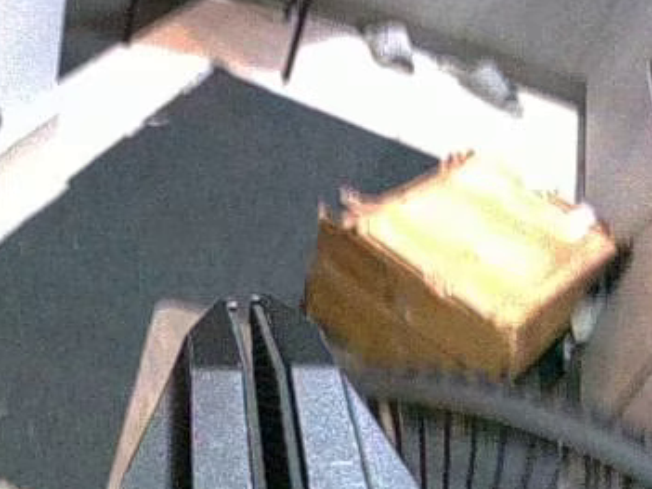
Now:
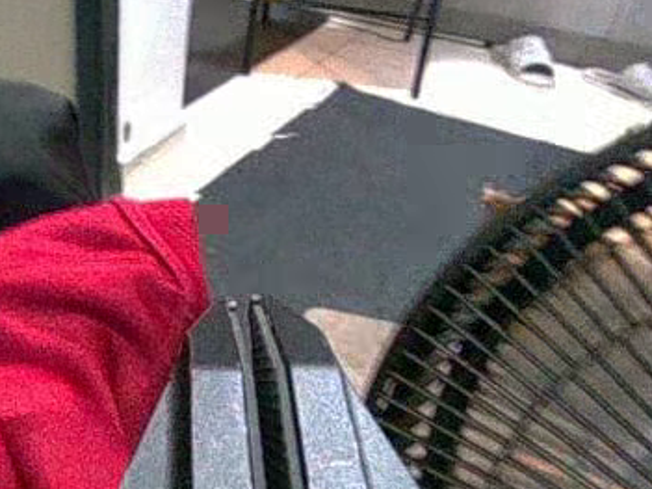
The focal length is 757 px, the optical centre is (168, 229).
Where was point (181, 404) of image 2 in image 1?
on the gripper
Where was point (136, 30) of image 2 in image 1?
[9, 28]
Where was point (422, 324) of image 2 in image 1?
out of view
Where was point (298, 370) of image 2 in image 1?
on the gripper
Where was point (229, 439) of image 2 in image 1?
on the gripper
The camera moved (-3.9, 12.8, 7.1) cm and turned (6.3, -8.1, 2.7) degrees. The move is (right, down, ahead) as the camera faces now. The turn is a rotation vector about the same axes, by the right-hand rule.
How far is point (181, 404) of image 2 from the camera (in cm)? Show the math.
Same point in image 1: it moves with the camera, so can't triangulate
Depth ≈ 8.5 cm
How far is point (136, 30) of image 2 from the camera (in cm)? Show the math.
Same point in image 1: (9, 28)
Lens distortion: small
Without the rotation = (9, 28) rotated by (-6.3, 8.1, -2.7) degrees = (114, 123)
Shift in y = 123 − 30 = 93 px
Pixels from centre = 123 − 229 = -106 px
Depth = (focal length × move down − pixels from centre × move ahead) / shift = (757 × 12.8 − (-106) × 7.1) / 93 = (9689.6 − (-752.6)) / 93 = 10442.2 / 93 = 112.3 cm
